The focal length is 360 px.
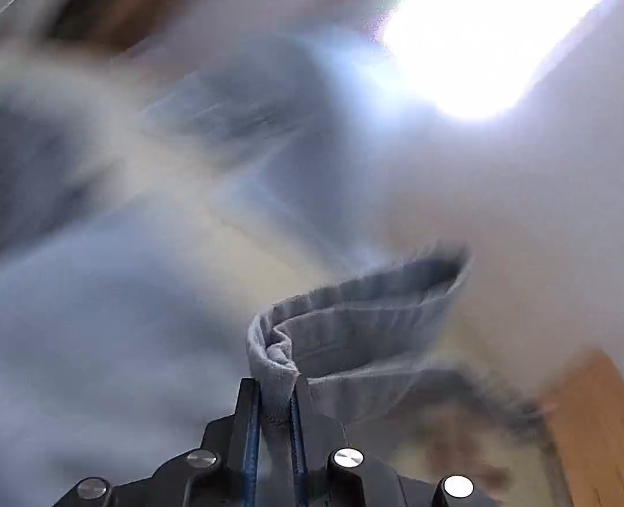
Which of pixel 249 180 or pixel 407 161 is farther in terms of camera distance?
pixel 407 161

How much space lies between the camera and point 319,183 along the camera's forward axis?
80.5 cm

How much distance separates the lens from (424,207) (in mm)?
1233

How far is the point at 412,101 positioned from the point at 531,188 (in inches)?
21.50

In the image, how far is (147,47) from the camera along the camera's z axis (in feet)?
3.75

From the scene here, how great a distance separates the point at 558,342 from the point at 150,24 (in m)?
2.15

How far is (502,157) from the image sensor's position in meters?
1.14

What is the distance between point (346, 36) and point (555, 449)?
1668mm

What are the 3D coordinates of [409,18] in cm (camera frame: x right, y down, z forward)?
(36.7, -84.0, 104.3)

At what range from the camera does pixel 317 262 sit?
69.0 centimetres

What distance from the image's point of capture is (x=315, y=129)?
83.2 centimetres

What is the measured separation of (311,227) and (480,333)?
39.44 inches

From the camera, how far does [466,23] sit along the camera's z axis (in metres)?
1.01

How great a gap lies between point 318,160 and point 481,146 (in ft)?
2.29

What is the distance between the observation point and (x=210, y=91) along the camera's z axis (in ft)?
2.81

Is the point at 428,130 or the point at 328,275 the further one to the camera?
the point at 428,130

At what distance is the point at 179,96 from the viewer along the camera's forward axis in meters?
0.80

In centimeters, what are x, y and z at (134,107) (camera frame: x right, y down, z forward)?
(-37.4, -33.3, 67.2)

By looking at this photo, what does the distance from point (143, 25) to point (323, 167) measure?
3.100 feet

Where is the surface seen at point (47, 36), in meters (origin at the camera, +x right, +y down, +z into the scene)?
(-0.849, -0.783, 0.797)

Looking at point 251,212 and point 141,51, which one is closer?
point 251,212
